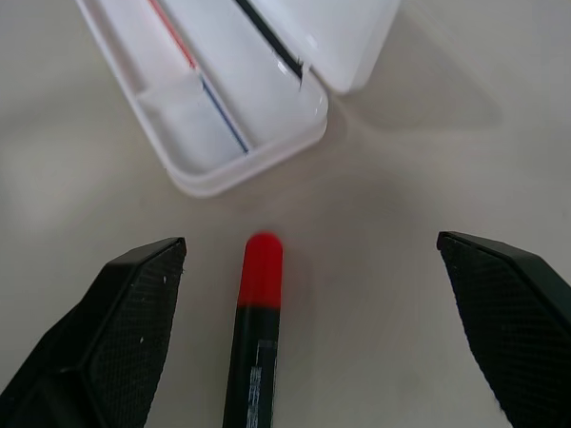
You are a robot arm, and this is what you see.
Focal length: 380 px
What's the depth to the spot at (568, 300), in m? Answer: 0.064
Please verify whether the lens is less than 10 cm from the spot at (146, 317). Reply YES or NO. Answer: YES.
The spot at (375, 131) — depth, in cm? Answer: 20.0
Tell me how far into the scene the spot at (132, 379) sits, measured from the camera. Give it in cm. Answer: 6.6
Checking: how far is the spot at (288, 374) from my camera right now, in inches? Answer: 6.1
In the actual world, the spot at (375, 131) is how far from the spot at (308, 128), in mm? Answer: 40
